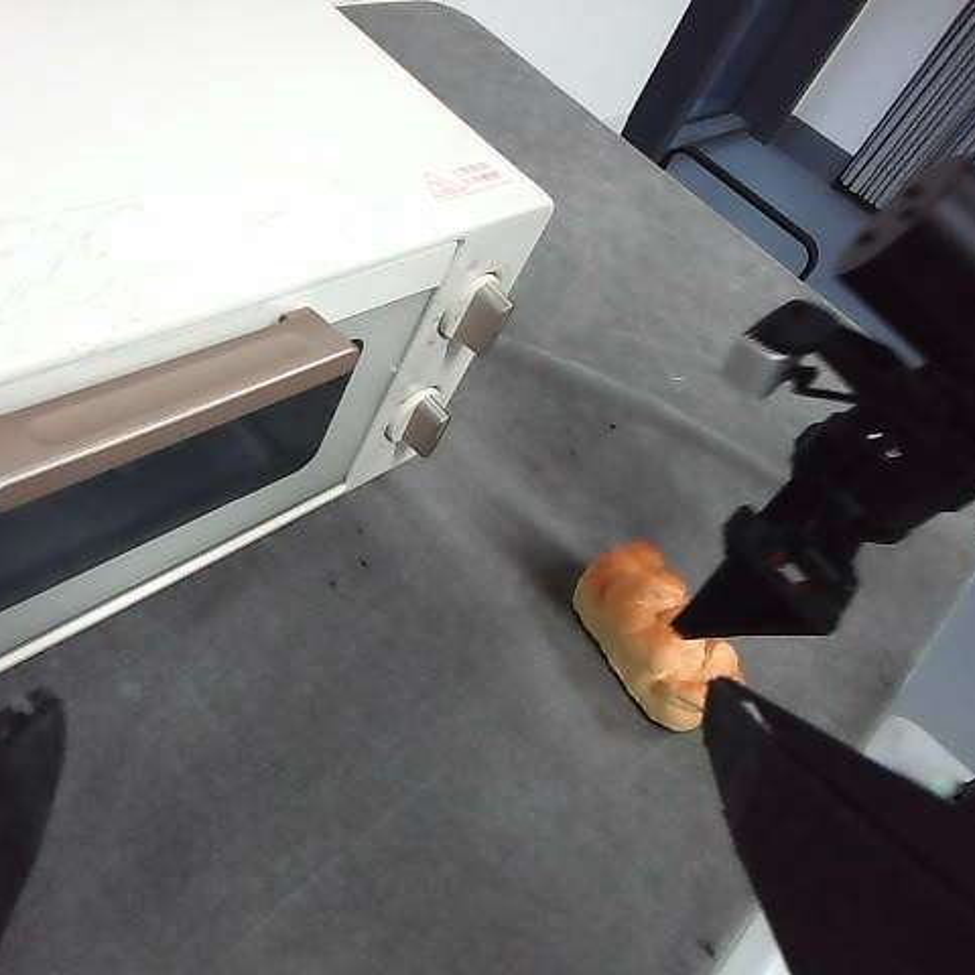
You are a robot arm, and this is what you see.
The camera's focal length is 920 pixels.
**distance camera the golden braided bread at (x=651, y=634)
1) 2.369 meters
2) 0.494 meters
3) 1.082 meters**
2) 0.494 meters

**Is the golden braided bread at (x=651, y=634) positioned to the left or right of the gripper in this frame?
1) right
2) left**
1) right

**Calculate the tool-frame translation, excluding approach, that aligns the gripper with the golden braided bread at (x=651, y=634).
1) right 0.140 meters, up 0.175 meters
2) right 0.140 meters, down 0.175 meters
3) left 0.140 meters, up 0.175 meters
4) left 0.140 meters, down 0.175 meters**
2) right 0.140 meters, down 0.175 meters

